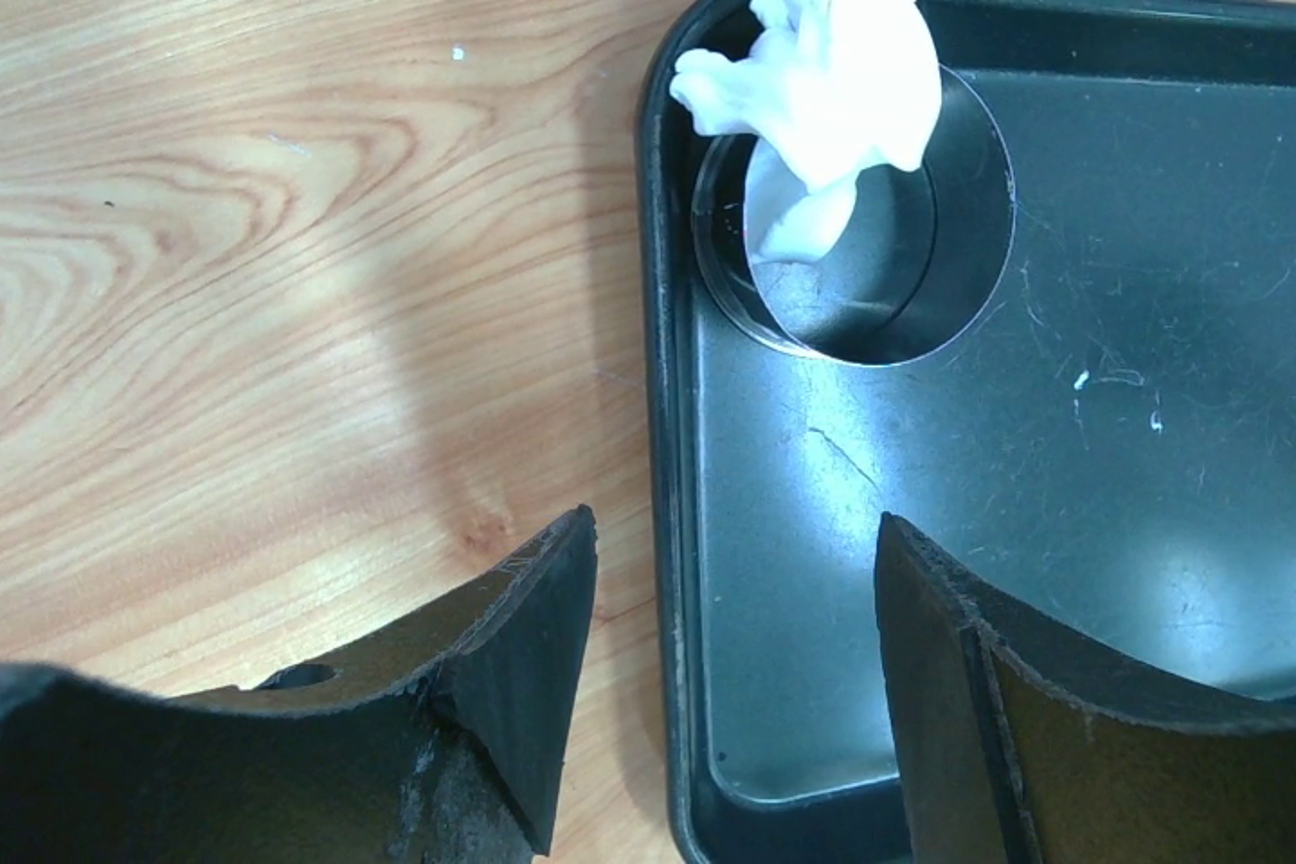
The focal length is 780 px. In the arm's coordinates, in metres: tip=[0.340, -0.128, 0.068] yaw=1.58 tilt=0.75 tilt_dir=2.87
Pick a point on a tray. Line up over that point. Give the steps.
Tray: pixel (1179, 436)
Where the gripper would land: (691, 482)
Offset right in the picture ≈ 0.166 m
Offset up in the picture ≈ 0.002 m
Picture right, in the arm's axes = (cos(yaw), sin(yaw)) = (cos(1.58), sin(1.58)) = (-0.009, 1.000)
Picture up, in the arm's axes = (-sin(yaw), cos(yaw)) = (-1.000, -0.009)
Move = offset right × picture right + offset up × picture up = 0.166 × (-0.009, 1.000) + 0.002 × (-1.000, -0.009) = (-0.003, 0.166) m
Target = tip + move = (0.340, -0.128) + (-0.003, 0.166) = (0.337, 0.038) m
Length of the move = √((-0.003)² + 0.166²) = 0.166 m
Already lined up (within 0.02 m)? 0.166 ≥ 0.02, so no
